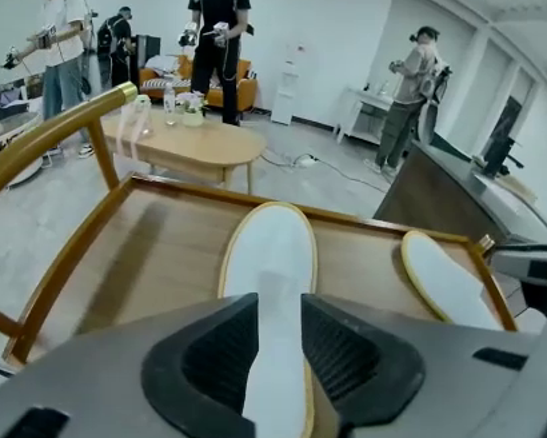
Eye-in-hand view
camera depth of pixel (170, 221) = 0.8 ft
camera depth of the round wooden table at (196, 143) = 2.9 ft
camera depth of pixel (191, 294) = 0.6 ft
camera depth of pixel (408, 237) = 0.9 ft
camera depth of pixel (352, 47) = 6.9 ft
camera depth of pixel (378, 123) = 8.2 ft
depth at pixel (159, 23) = 6.8 ft
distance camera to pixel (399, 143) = 6.3 ft
